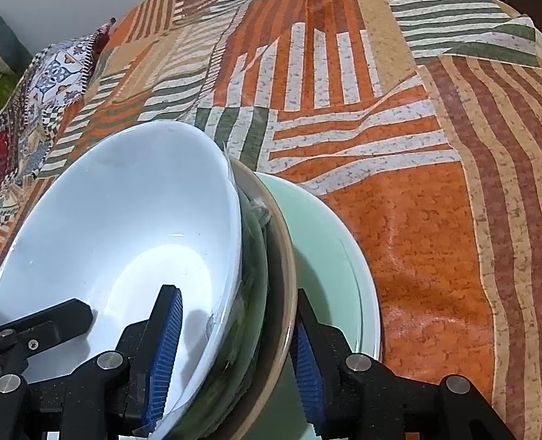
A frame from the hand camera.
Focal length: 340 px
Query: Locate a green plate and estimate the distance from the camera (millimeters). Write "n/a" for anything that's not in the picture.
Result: (326, 247), 156 mm
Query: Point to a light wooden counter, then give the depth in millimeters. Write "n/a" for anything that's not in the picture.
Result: n/a
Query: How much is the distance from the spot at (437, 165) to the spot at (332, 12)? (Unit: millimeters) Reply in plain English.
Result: It comes to 242 mm.
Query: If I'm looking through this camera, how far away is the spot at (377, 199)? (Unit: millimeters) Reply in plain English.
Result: 173 mm, roughly.
